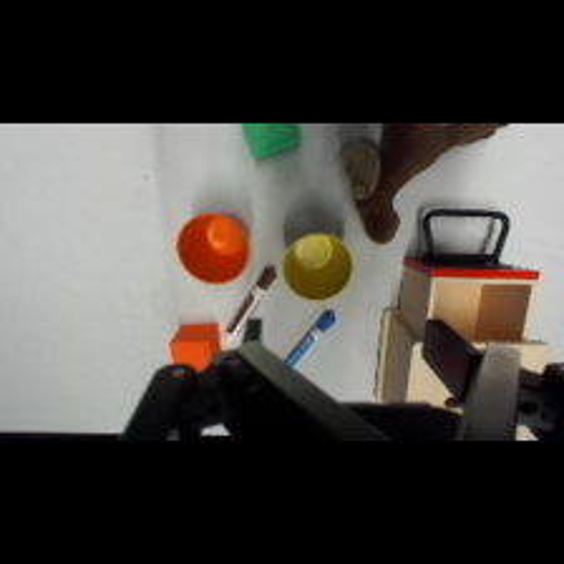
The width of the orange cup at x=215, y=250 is 3.5 inches.
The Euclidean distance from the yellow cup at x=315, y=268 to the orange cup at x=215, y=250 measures 5.4 inches.
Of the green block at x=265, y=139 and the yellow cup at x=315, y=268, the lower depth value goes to the green block.
